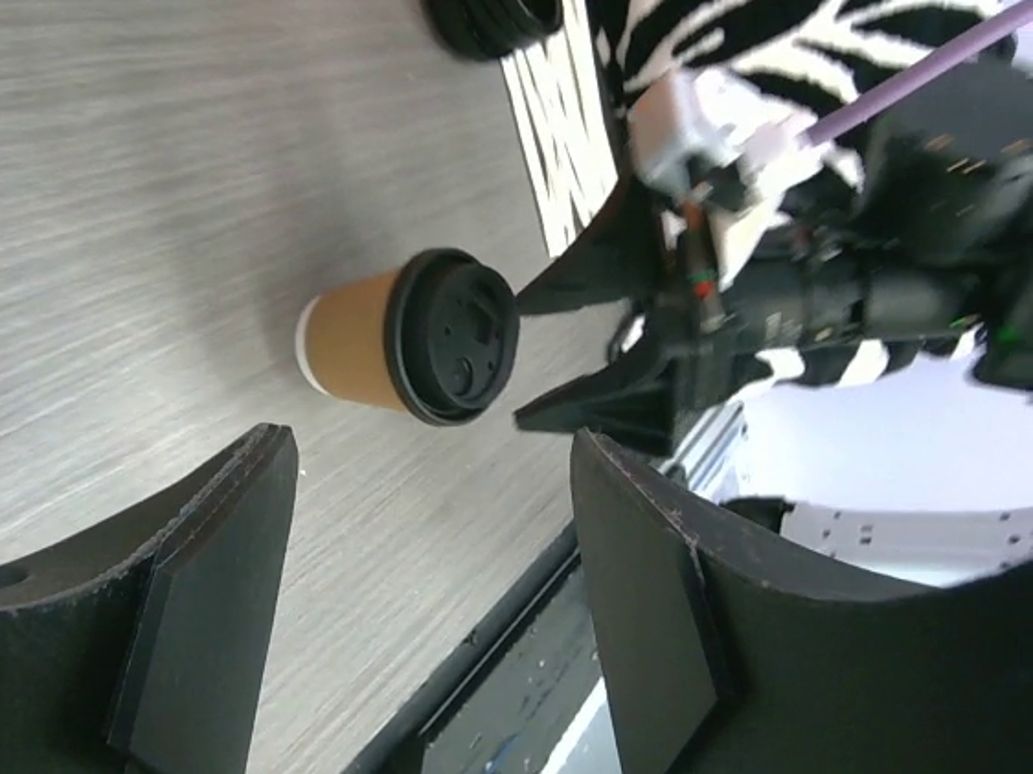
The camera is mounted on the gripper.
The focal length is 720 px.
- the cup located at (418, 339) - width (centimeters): 7.9
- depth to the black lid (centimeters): 34.1
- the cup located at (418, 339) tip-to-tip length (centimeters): 11.2
